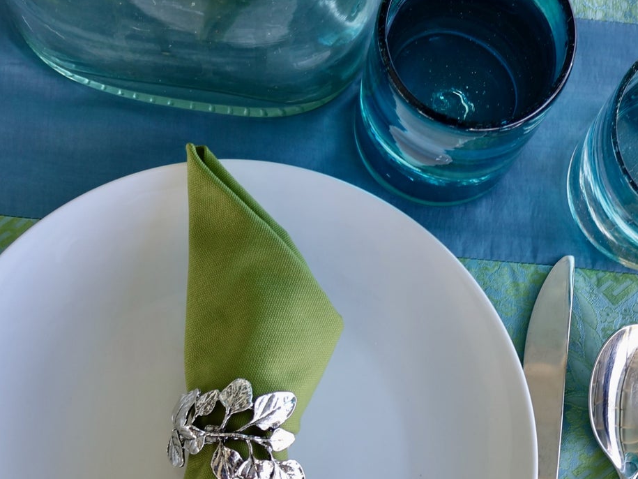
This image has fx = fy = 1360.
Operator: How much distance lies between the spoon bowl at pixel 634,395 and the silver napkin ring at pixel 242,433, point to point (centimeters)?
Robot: 18.6
